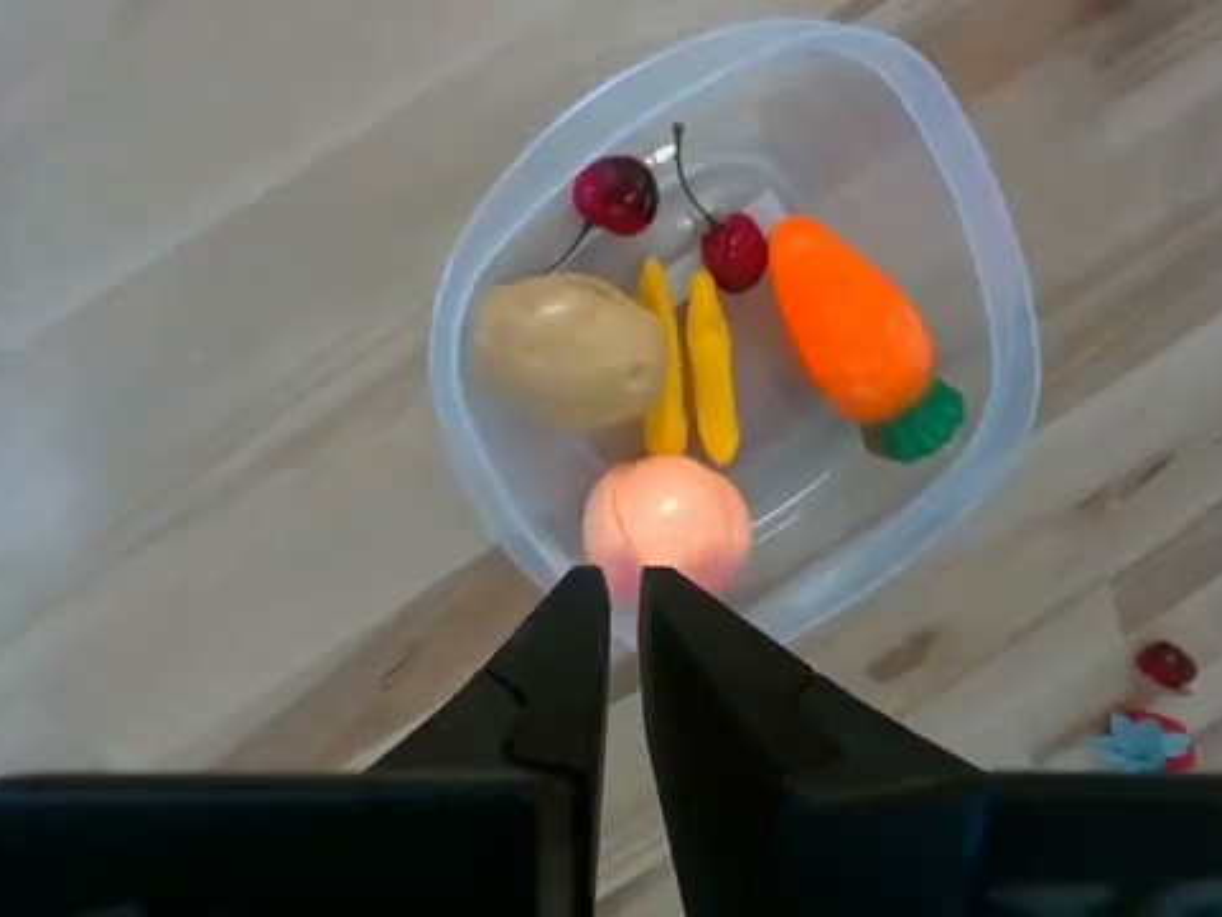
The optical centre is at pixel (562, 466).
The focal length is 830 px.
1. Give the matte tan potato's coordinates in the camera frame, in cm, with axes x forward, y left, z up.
23.2, -0.1, 3.4
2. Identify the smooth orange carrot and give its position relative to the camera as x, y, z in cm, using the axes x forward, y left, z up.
24.9, -8.8, 4.3
